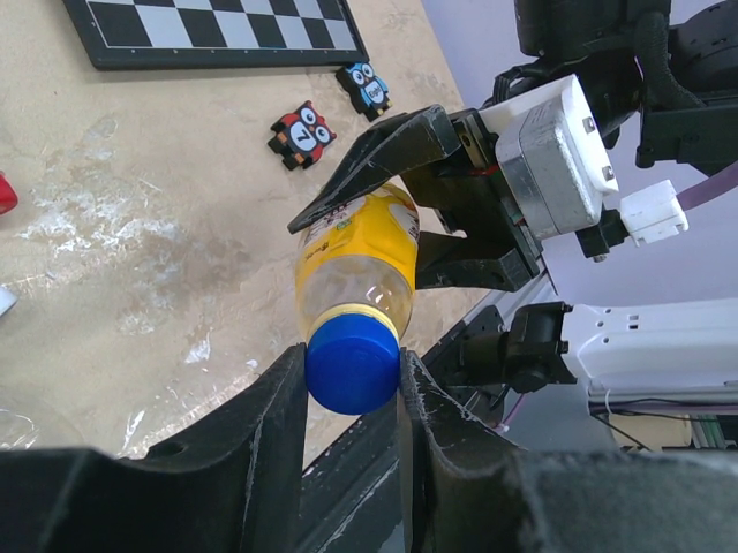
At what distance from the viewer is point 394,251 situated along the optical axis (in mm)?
191

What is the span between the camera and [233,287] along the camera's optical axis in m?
0.391

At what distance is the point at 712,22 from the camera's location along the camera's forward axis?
21.7cm

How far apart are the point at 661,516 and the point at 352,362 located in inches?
4.01

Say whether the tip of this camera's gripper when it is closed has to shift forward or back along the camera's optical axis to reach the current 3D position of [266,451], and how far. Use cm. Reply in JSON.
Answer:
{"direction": "back", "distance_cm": 7.3}

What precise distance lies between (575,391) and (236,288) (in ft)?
2.030

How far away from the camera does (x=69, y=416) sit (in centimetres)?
29.4

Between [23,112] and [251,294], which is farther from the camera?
[251,294]

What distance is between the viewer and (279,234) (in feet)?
1.424

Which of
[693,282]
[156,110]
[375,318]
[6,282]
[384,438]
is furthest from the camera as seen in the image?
[693,282]

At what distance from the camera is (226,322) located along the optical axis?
1.249 ft

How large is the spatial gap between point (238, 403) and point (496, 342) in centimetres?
45.9

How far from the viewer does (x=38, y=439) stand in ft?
0.917

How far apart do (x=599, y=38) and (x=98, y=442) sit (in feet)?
1.266

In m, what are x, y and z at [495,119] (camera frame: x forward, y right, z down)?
(0.190, 0.051, -0.068)

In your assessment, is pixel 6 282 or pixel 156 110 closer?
pixel 6 282

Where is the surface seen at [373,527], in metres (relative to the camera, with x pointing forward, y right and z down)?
(0.430, -0.003, 0.238)

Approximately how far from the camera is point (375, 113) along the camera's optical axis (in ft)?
1.796

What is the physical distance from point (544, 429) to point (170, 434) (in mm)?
541

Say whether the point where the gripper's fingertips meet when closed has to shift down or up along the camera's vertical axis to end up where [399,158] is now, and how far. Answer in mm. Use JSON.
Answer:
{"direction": "up", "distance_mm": 85}

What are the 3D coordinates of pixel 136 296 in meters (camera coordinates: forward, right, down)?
(0.336, -0.181, 0.012)

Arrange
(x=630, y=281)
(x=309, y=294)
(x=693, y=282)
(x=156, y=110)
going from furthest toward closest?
(x=630, y=281) → (x=693, y=282) → (x=156, y=110) → (x=309, y=294)

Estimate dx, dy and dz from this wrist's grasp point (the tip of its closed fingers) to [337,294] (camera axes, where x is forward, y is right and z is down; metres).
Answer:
(0.011, -0.006, -0.019)

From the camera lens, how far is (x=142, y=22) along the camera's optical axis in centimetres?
36.0

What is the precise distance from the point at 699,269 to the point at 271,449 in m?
0.743

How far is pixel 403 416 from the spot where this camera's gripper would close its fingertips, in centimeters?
6.3

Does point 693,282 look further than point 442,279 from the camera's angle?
Yes
